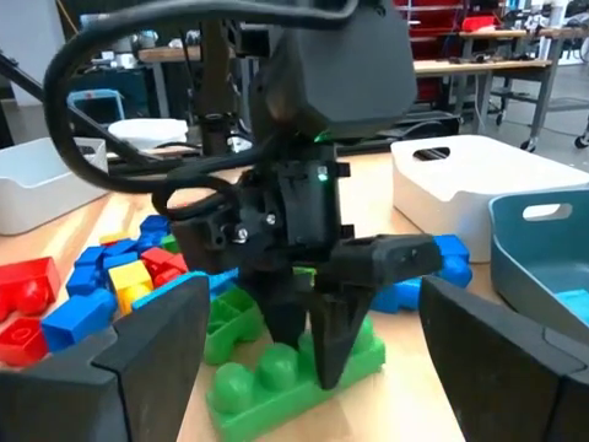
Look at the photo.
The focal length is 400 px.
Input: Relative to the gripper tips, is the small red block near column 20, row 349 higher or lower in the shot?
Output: lower
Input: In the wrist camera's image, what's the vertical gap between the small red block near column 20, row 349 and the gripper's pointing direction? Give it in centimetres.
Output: down 14 cm
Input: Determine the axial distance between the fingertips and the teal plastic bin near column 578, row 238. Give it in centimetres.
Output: 26 cm
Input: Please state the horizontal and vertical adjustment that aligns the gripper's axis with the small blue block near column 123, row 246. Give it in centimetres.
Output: left 17 cm, down 11 cm
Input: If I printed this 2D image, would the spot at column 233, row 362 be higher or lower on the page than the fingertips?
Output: lower
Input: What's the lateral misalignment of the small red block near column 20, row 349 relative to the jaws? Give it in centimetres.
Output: left 20 cm
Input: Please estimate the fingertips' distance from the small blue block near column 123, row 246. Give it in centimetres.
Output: 35 cm
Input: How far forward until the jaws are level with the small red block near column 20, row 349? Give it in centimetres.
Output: 15 cm
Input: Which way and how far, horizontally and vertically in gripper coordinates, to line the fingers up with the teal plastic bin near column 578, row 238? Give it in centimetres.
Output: right 28 cm, down 9 cm
